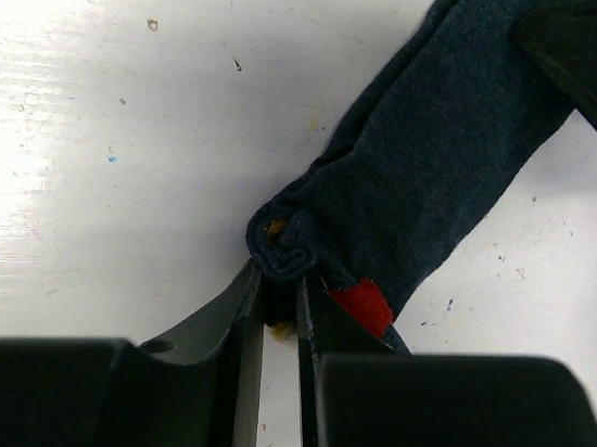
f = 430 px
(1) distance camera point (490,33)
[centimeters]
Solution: 14.6 cm.
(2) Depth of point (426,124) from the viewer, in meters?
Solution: 0.153 m.
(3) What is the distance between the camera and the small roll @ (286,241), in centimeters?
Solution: 14.6 cm.
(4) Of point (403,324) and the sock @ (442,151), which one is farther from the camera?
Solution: Point (403,324).
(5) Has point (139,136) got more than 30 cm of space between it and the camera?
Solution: No.
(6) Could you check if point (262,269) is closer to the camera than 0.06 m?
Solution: No.
